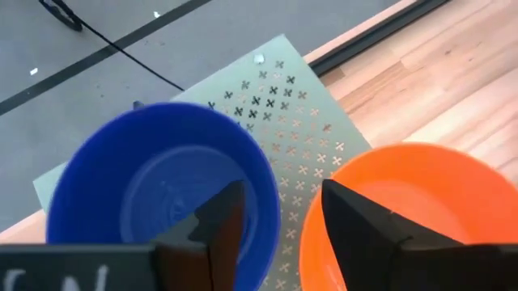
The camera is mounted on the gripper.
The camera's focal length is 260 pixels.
Hey, is the orange bowl at pixel (421, 194) more than 70 millimeters away from the gripper's fingertips if you measure in a straight line? (Y/N)
Answer: Y
How should the gripper move laterally to back off from the dark blue bowl at pixel (157, 190): to the right or to the left?
Answer: right
Does a forward translation of 32 millimeters carry the gripper's fingertips past the point level with the dark blue bowl at pixel (157, 190)? (Y/N)
Answer: N
